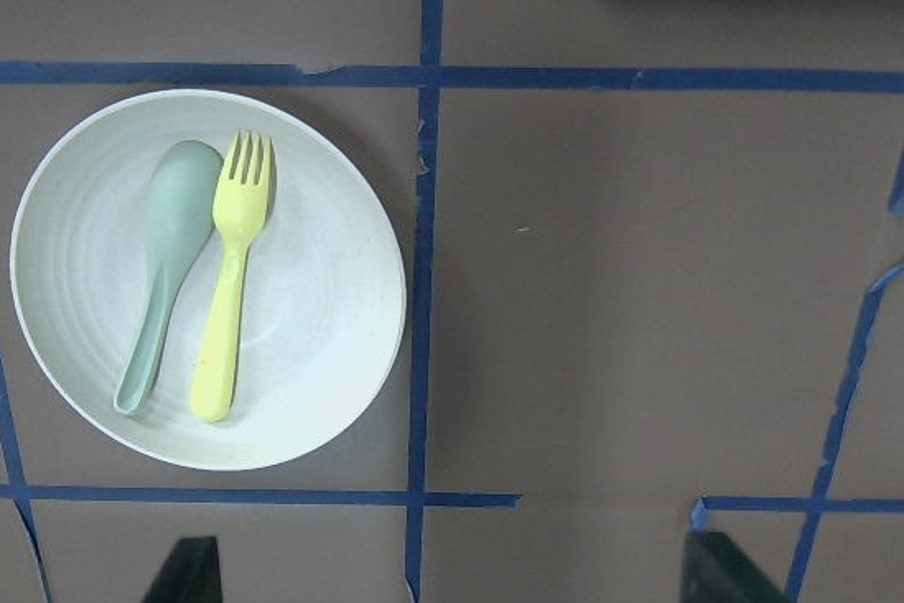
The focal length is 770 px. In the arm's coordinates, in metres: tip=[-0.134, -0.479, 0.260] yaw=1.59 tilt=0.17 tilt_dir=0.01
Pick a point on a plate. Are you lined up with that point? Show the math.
Plate: pixel (323, 317)
Spot straight below the gripper: (426, 255)
Gap right in the picture ≈ -0.055 m
Gap up in the picture ≈ -0.032 m
Picture right, in the arm's axes = (cos(yaw), sin(yaw)) = (cos(1.59), sin(1.59)) = (-0.019, 1.000)
Picture up, in the arm's axes = (-sin(yaw), cos(yaw)) = (-1.000, -0.019)
Move = gap right · picture right + gap up · picture up = -0.055 · (-0.019, 1.000) + (-0.032) · (-1.000, -0.019) = (0.033, -0.054) m
Goal = tip + move = (-0.134, -0.479) + (0.033, -0.054) = (-0.101, -0.533) m
Distance to move = √(0.033² + (-0.054)²) = 0.063 m
Lined up (within 0.02 m)? 0.063 ≥ 0.02, so no
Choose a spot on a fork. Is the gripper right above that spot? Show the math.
Fork: pixel (242, 193)
Spot straight below the gripper: (426, 255)
Gap right in the picture ≈ -0.088 m
Gap up in the picture ≈ 0.037 m
Picture right, in the arm's axes = (cos(yaw), sin(yaw)) = (cos(1.59), sin(1.59)) = (-0.019, 1.000)
Picture up, in the arm's axes = (-sin(yaw), cos(yaw)) = (-1.000, -0.019)
Move = gap right · picture right + gap up · picture up = -0.088 · (-0.019, 1.000) + 0.037 · (-1.000, -0.019) = (-0.035, -0.089) m
Goal = tip + move = (-0.134, -0.479) + (-0.035, -0.089) = (-0.169, -0.568) m
Distance to move = √((-0.035)² + (-0.089)²) = 0.096 m
Lined up (within 0.02 m)? 0.096 ≥ 0.02, so no
